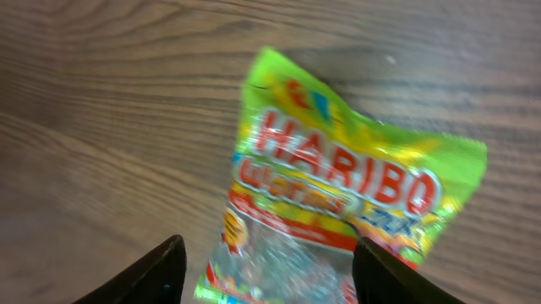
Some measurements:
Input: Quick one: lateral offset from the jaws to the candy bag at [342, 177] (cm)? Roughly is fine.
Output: right 4 cm
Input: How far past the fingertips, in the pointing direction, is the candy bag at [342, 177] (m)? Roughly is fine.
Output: 0.06 m
